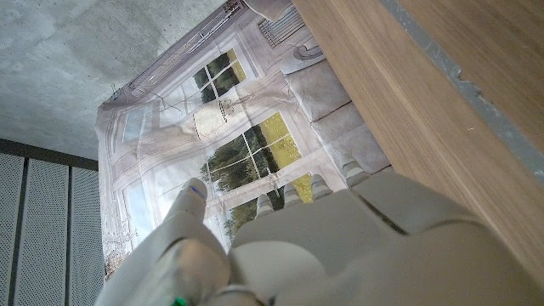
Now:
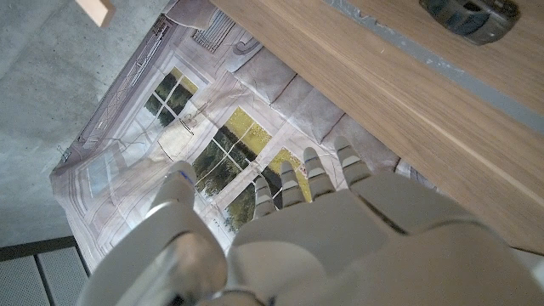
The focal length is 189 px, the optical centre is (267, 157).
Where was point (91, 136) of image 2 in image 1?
[140, 86]
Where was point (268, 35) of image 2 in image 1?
[334, 50]
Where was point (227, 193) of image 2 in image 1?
[237, 194]
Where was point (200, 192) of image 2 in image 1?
[212, 182]
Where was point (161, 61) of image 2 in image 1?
[221, 38]
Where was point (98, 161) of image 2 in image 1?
[138, 111]
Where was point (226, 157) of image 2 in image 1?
[249, 158]
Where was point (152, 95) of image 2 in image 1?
[203, 68]
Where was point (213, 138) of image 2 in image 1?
[243, 134]
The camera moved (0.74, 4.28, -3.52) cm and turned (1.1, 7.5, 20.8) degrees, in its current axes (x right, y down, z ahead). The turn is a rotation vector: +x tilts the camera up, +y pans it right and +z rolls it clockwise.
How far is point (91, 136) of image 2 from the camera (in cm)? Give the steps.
Match in image 1: (140, 86)
Lens distortion: small, but non-square pixels can throw off triangulation
Depth ≈ 80.6 cm
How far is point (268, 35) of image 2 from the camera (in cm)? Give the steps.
Match in image 1: (334, 50)
Lens distortion: small, but non-square pixels can throw off triangulation
Depth ≈ 53.0 cm
